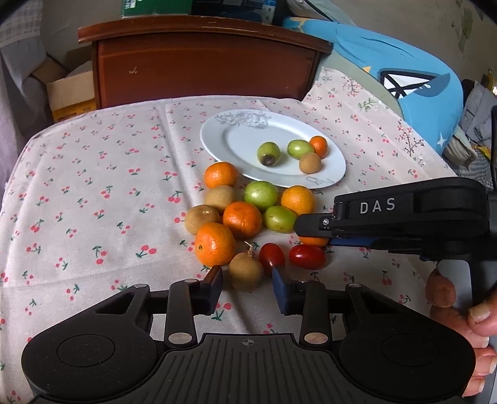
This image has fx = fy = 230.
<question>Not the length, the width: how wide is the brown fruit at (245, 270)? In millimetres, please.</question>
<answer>about 26 millimetres</answer>
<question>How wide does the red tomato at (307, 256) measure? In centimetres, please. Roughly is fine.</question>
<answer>about 2 centimetres</answer>
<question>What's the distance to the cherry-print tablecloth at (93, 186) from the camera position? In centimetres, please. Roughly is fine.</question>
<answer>about 21 centimetres</answer>
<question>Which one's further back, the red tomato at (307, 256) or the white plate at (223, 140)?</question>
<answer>the white plate</answer>
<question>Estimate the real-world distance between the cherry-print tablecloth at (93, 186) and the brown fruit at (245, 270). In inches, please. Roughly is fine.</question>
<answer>about 7 inches</answer>
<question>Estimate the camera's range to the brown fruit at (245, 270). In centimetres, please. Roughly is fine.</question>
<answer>about 15 centimetres</answer>
